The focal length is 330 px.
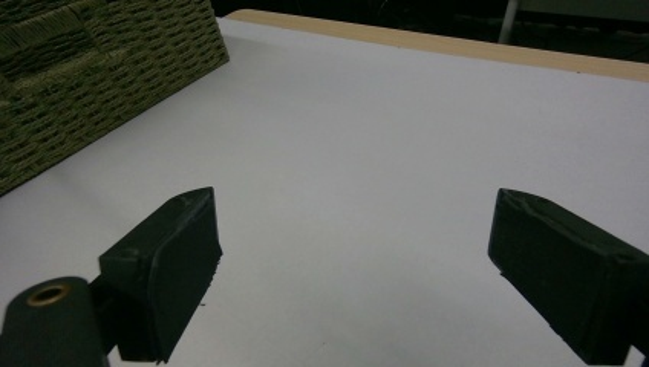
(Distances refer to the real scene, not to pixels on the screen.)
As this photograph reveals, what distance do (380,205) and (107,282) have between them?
0.207 meters

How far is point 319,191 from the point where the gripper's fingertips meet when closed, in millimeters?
157

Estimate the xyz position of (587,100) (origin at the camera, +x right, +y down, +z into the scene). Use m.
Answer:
(0.248, -0.078, 0.312)

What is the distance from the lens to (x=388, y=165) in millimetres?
280

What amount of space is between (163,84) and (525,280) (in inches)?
16.44

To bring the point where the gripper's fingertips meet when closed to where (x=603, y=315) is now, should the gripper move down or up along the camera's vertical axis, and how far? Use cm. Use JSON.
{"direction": "down", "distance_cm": 1.9}

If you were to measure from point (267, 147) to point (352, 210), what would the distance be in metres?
0.113

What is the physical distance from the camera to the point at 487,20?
1.918 metres

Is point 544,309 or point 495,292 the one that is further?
point 495,292

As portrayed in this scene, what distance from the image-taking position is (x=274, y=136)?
0.326 meters

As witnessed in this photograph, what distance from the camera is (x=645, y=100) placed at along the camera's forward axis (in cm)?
30.2

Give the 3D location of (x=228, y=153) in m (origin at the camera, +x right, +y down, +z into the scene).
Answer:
(-0.090, -0.028, 0.316)

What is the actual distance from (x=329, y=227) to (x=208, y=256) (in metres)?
0.162

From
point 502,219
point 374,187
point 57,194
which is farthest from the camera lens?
point 57,194

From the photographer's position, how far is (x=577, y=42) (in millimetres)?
1630

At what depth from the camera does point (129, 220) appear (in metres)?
0.269

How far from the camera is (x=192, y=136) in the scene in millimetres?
341

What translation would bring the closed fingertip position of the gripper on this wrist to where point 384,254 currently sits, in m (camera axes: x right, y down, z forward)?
(0.032, 0.041, 0.110)

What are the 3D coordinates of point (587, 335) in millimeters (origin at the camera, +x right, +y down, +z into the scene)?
(52, 30, 66)

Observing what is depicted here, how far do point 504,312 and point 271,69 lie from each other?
14.38 inches

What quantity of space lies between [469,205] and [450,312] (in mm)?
84

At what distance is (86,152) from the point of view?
1.123 feet

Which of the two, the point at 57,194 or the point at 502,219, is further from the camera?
the point at 57,194

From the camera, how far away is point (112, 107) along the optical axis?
35.6 cm

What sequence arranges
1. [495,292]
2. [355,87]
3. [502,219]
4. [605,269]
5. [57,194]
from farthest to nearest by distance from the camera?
[355,87]
[57,194]
[495,292]
[502,219]
[605,269]

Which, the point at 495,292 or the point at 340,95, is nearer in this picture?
the point at 495,292

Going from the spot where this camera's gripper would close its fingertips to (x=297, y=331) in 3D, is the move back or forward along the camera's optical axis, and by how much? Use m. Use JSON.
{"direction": "forward", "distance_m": 0.081}
